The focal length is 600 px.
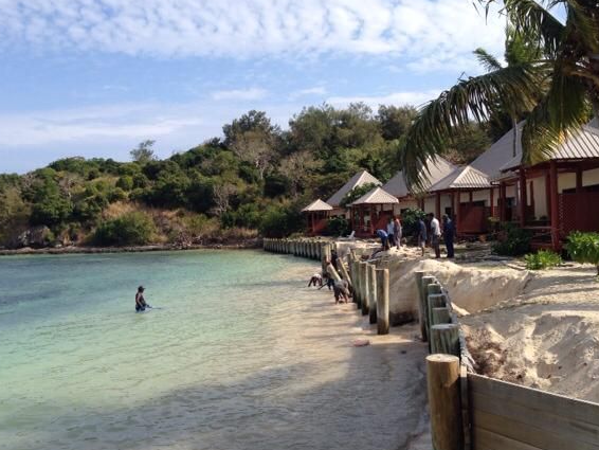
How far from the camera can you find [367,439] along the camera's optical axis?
716cm

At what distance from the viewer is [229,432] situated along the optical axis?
780cm

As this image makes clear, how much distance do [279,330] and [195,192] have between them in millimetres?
56829

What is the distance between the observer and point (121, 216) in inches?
2699

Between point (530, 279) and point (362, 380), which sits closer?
point (362, 380)

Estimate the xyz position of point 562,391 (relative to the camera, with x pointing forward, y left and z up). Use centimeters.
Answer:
(622, -274, -173)

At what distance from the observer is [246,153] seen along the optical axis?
77.9 m

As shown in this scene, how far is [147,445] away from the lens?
7.53 meters

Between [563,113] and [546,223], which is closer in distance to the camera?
[563,113]

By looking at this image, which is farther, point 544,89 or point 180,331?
point 180,331

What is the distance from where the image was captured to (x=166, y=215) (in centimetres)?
6971

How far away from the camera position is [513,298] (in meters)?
10.7

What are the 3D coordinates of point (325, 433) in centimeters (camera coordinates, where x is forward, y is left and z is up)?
(748, -32, -260)

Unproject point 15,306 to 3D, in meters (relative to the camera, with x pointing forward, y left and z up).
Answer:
(23.89, 11.26, -3.23)

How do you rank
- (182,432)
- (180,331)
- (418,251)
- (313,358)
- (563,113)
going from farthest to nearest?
(418,251)
(180,331)
(313,358)
(563,113)
(182,432)

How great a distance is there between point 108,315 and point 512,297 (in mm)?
13441

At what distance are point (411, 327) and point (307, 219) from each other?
4097cm

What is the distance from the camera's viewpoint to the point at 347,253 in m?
26.5

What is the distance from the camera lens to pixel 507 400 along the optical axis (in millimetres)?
4008

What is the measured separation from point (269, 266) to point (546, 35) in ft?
89.2

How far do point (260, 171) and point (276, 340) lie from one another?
2401 inches

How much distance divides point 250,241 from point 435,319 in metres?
53.1

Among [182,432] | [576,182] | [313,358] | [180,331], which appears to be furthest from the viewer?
[576,182]
